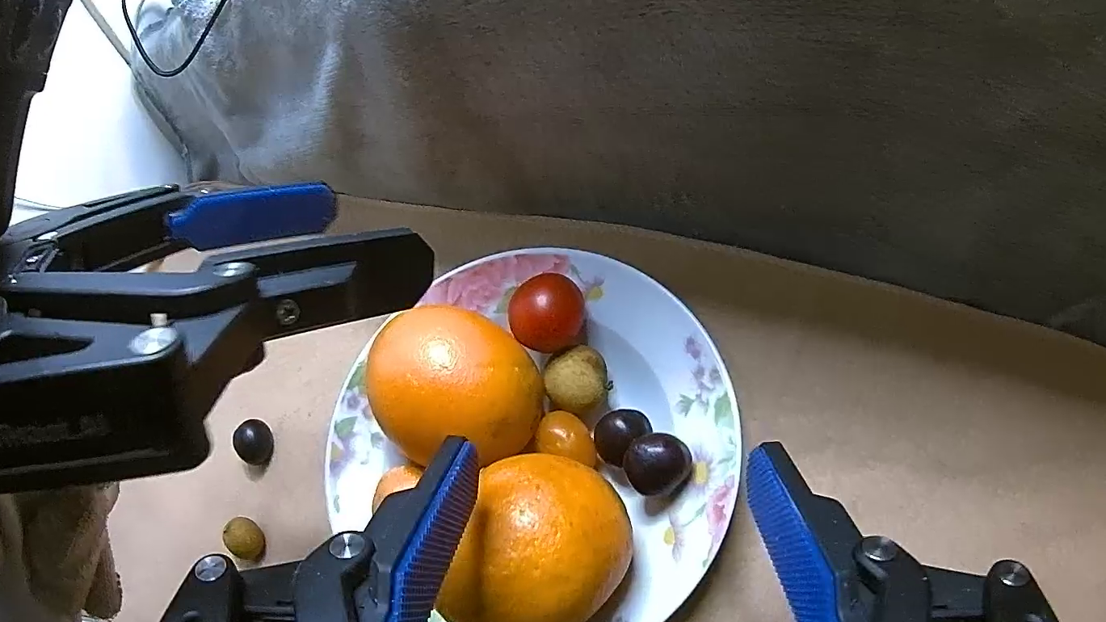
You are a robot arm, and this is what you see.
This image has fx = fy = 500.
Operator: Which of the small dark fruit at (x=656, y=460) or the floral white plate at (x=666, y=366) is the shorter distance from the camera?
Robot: the small dark fruit
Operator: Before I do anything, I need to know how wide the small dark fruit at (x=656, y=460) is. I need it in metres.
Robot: 0.024 m
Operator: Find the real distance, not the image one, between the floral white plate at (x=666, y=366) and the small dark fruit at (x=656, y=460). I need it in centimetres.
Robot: 4.3 cm
